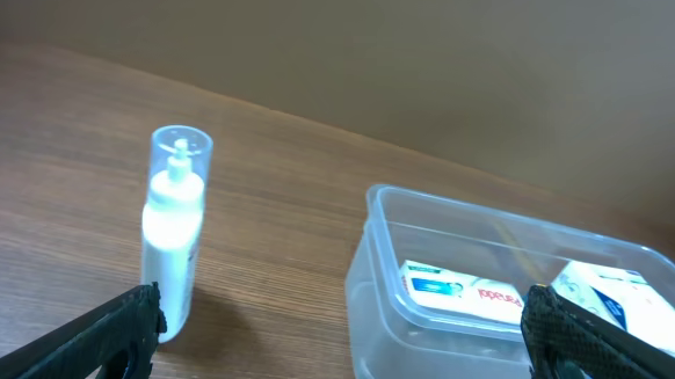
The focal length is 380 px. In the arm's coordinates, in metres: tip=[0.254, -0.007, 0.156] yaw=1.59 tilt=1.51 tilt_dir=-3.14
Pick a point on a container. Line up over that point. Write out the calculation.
Container: pixel (419, 342)
Going straight down, the gripper lands: below the image
Offset right in the image ≈ 0.076 m
Offset up in the image ≈ 0.070 m
Image right, in the arm's axes = (cos(yaw), sin(yaw)) = (cos(1.59), sin(1.59)) = (-0.019, 1.000)
Image up, in the arm's axes = (-sin(yaw), cos(yaw)) = (-1.000, -0.019)
Move = offset right × image right + offset up × image up = 0.076 × (-0.019, 1.000) + 0.070 × (-1.000, -0.019) = (-0.071, 0.075) m
Target = tip + move = (0.254, -0.007) + (-0.071, 0.075) = (0.183, 0.068) m
Distance to move = √((-0.071)² + 0.075²) = 0.103 m
Lined up before the move (within 0.02 m)? 0.103 ≥ 0.02, so no
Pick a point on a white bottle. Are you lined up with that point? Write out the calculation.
White bottle: pixel (182, 143)
Going straight down, the gripper lands: below the image
Offset right in the image ≈ -0.075 m
Offset up in the image ≈ 0.106 m
Image right, in the arm's axes = (cos(yaw), sin(yaw)) = (cos(1.59), sin(1.59)) = (-0.019, 1.000)
Image up, in the arm's axes = (-sin(yaw), cos(yaw)) = (-1.000, -0.019)
Move = offset right × image right + offset up × image up = -0.075 × (-0.019, 1.000) + 0.106 × (-1.000, -0.019) = (-0.105, -0.077) m
Target = tip + move = (0.254, -0.007) + (-0.105, -0.077) = (0.149, -0.084) m
Distance to move = √((-0.105)² + (-0.077)²) = 0.130 m
Lined up (within 0.02 m)? 0.130 ≥ 0.02, so no
